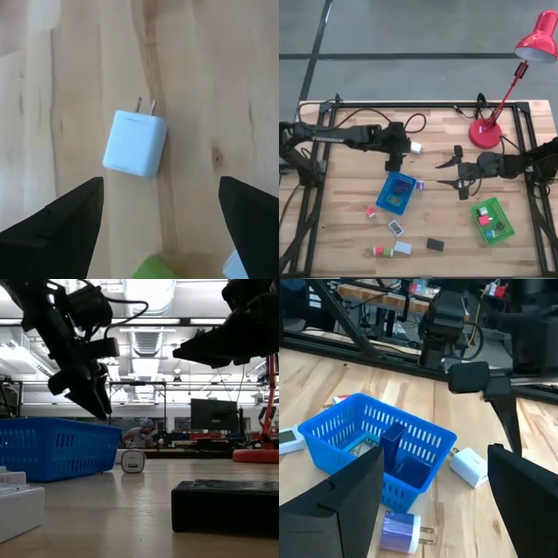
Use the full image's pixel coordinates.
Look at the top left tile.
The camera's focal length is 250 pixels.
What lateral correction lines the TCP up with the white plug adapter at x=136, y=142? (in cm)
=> My estimate is 1.3 cm left.
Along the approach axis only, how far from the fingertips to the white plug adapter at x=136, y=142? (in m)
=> The white plug adapter at x=136, y=142: 0.074 m.
